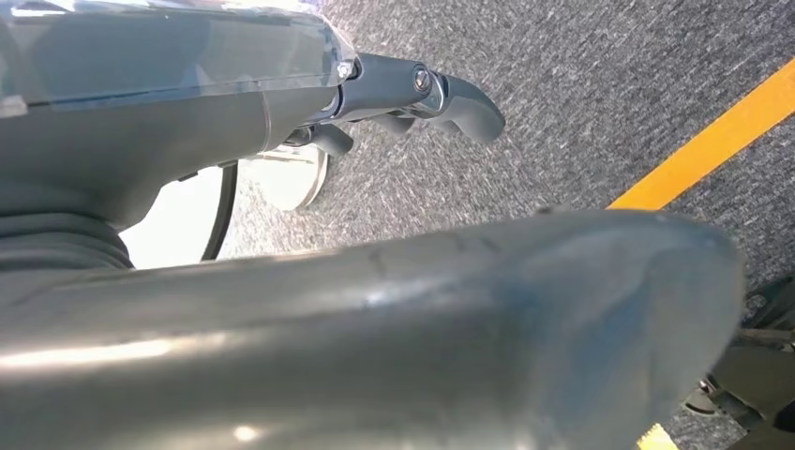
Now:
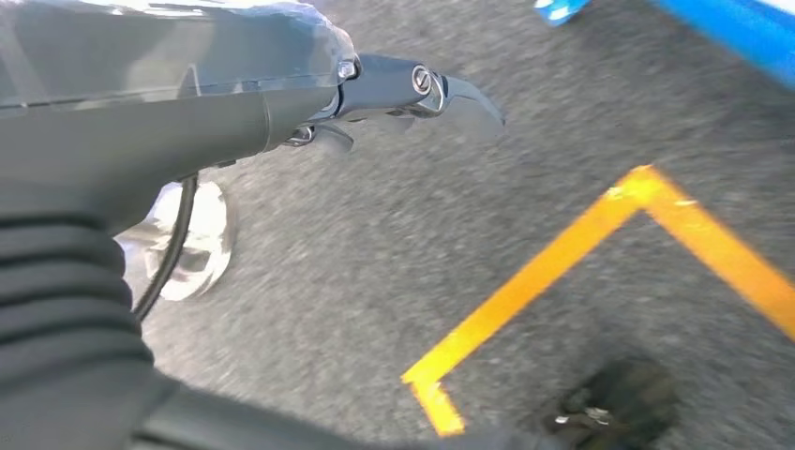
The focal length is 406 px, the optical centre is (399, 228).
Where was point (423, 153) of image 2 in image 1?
[537, 20]
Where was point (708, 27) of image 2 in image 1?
out of view
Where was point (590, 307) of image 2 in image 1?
[772, 198]
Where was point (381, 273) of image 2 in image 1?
[490, 170]
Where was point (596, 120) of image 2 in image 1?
out of view
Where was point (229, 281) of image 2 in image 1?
[332, 189]
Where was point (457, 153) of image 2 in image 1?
[583, 13]
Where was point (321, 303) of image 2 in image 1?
[426, 206]
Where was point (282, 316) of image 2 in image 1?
[388, 221]
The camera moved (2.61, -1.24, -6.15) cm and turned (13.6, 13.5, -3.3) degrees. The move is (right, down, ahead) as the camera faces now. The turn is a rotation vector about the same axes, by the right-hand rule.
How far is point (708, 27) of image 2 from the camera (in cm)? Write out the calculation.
In image 1: out of view, so can't triangulate
Depth by eye: about 61.4 cm
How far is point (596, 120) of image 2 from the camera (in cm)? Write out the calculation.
In image 1: out of view, so can't triangulate
Depth by eye: about 66.6 cm
